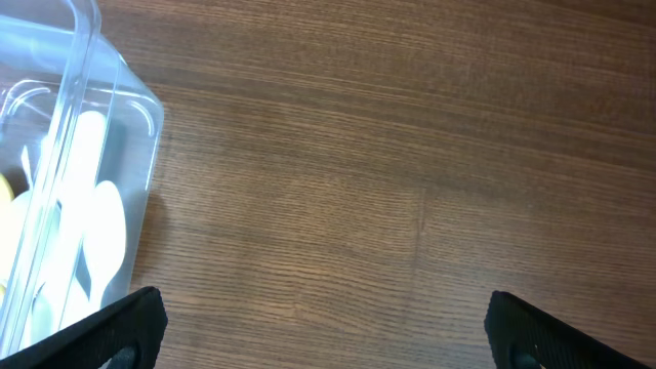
Prompt: The container seen at <72, 88>: nearer than 8 cm to the end effector's fingertips? Answer yes or no.
Response: No

Prompt: The white utensil seen at <106, 226>: nearer than 8.4 cm to the end effector's fingertips? Answer yes or no.
Response: No

